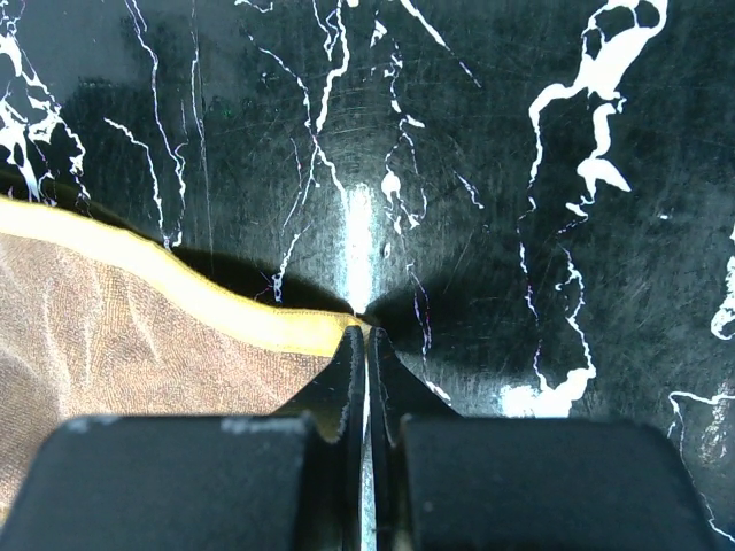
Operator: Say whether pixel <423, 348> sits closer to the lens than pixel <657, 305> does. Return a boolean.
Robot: false
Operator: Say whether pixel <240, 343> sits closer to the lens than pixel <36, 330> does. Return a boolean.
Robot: true
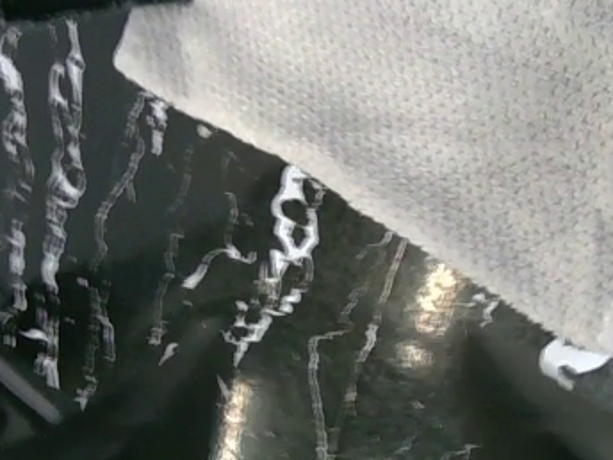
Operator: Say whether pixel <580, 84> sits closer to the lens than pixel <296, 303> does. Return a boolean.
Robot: true
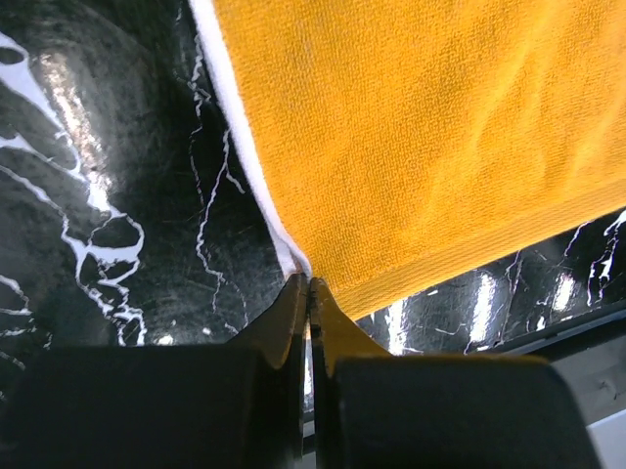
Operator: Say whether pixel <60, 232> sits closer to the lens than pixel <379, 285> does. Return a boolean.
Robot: true
